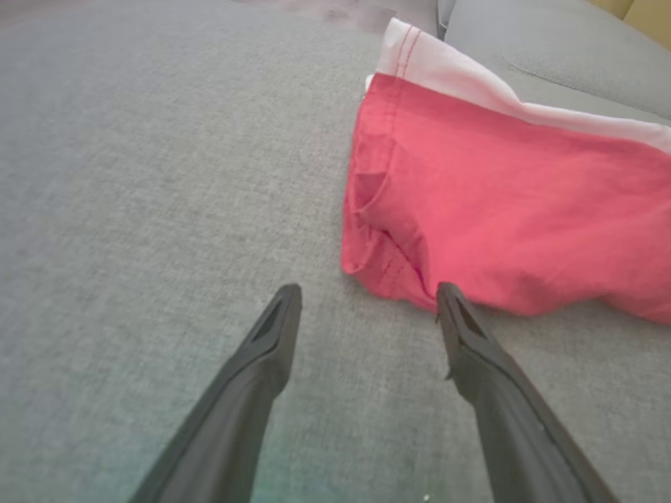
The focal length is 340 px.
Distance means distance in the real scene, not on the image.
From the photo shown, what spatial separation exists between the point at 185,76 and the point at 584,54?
62.6 cm

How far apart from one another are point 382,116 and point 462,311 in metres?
0.123

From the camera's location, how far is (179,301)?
11.6 centimetres

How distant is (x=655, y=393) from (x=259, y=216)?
161 millimetres

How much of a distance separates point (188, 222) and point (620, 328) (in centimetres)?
17.3

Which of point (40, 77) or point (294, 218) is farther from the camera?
point (40, 77)

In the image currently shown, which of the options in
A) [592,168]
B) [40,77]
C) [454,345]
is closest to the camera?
[454,345]

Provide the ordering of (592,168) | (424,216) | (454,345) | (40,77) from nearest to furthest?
1. (454,345)
2. (424,216)
3. (592,168)
4. (40,77)

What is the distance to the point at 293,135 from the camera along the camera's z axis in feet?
0.577

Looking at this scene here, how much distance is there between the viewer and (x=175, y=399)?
99 millimetres

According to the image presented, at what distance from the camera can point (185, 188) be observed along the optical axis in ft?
0.479

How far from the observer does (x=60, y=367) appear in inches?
4.01

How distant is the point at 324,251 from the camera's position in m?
0.132

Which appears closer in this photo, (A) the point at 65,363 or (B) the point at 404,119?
(A) the point at 65,363

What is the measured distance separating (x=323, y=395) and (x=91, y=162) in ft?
0.447

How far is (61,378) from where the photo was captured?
100 millimetres

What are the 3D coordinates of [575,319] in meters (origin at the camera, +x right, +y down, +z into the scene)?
(0.093, 0.026, 0.122)

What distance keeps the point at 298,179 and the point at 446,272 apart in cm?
7.7

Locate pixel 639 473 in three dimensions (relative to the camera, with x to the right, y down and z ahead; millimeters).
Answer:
(95, 70, 92)

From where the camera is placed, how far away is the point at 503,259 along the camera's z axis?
0.400 feet

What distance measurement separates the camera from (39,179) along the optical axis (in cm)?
14.3

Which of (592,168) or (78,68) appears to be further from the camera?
(78,68)

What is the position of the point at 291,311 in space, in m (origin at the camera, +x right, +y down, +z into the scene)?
(-0.012, 0.016, 0.093)
